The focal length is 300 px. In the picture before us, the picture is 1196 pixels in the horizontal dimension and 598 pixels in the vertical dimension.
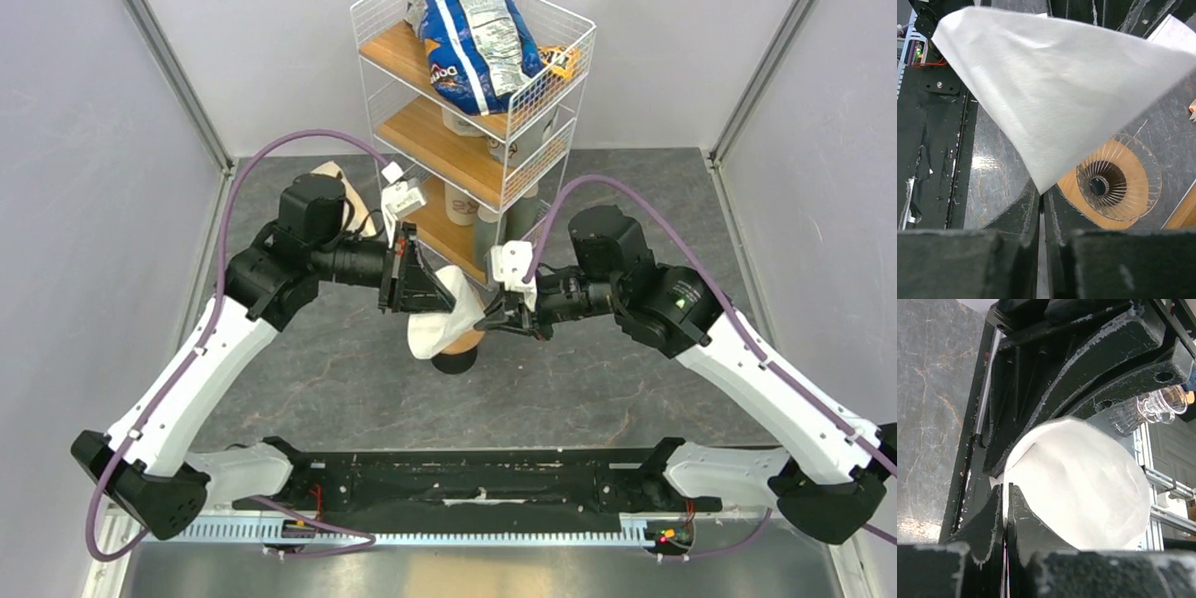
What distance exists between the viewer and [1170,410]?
2.530 feet

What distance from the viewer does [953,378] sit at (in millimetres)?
586

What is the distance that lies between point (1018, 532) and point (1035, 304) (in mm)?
126

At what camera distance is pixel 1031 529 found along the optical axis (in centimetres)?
8.7

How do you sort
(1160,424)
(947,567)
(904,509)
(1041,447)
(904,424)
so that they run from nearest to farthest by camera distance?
(947,567)
(1041,447)
(904,509)
(904,424)
(1160,424)

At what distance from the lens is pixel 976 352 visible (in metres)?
0.655

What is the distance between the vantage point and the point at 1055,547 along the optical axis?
0.246 feet

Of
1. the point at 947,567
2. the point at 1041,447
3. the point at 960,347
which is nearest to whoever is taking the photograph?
the point at 947,567

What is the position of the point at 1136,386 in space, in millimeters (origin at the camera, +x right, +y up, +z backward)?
(44, 31, -153)

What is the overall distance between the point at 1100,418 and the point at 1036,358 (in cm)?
70.5

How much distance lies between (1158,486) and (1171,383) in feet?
2.679

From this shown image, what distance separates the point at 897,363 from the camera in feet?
1.683

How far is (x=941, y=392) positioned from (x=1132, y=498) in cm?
49.3

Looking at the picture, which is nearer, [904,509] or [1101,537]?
[1101,537]

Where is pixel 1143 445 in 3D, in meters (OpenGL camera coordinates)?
(0.296, 0.008, -0.957)

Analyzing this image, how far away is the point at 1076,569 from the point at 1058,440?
0.416ft

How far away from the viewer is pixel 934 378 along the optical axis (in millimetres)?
555

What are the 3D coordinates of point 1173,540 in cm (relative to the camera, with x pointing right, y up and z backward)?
(38.1, -27.9, -93.5)

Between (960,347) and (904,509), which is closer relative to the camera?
(904,509)

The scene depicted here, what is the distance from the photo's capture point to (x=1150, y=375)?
146mm

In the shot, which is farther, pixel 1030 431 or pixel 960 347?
pixel 960 347

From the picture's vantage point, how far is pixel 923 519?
44.5cm

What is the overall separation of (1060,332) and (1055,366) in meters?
0.021
